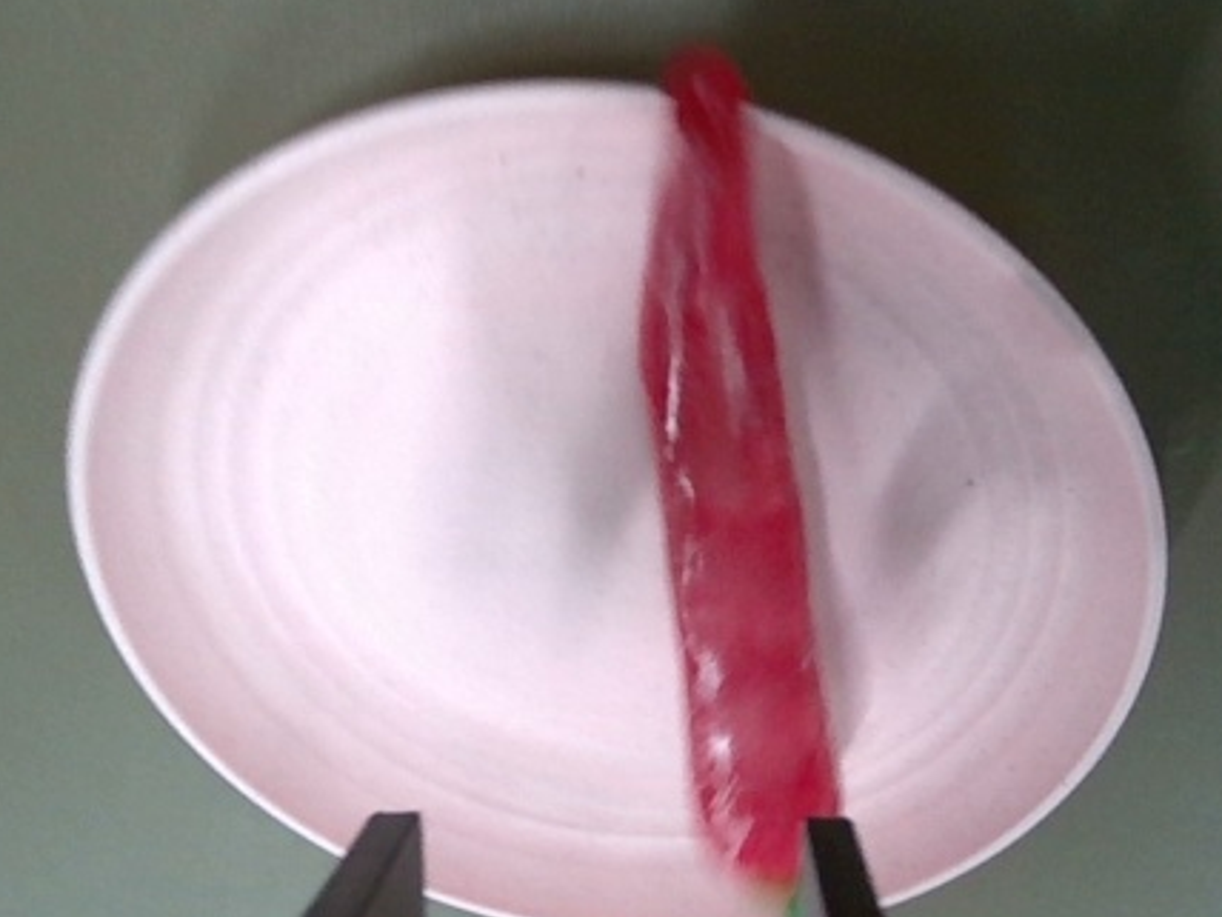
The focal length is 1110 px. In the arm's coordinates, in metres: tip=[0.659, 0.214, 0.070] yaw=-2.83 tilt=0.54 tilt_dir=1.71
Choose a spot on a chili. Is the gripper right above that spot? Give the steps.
Chili: at (738, 524)
Where the gripper would land: (661, 563)
Error right in the picture ~ 0.016 m
Error up in the picture ~ 0.024 m
Picture right, in the arm's axes = (cos(yaw), sin(yaw)) = (cos(-2.83), sin(-2.83)) = (-0.952, -0.307)
Picture up, in the arm's axes = (-sin(yaw), cos(yaw)) = (0.307, -0.952)
Move = error right * picture right + error up * picture up = 0.016 * (-0.952, -0.307) + 0.024 * (0.307, -0.952) = (-0.008, -0.028) m
New position = tip + move = (0.659, 0.214) + (-0.008, -0.028) = (0.651, 0.186) m
Distance to move = sqrt((-0.008)**2 + (-0.028)**2) = 0.029 m
Lined up (within 0.02 m)? 0.029 >= 0.02, so no
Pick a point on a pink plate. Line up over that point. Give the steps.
Pink plate: at (386, 555)
Where the gripper would land: (661, 563)
Error right in the picture ~ -0.057 m
Error up in the picture ~ -0.003 m
Picture right, in the arm's axes = (cos(yaw), sin(yaw)) = (cos(-2.83), sin(-2.83)) = (-0.952, -0.307)
Picture up, in the arm's axes = (-sin(yaw), cos(yaw)) = (0.307, -0.952)
Move = error right * picture right + error up * picture up = -0.057 * (-0.952, -0.307) + (-0.003) * (0.307, -0.952) = (0.053, 0.020) m
New position = tip + move = (0.659, 0.214) + (0.053, 0.020) = (0.712, 0.234) m
Distance to move = sqrt(0.053**2 + 0.020**2) = 0.057 m
Lined up before moving (within 0.02 m)? 0.057 >= 0.02, so no
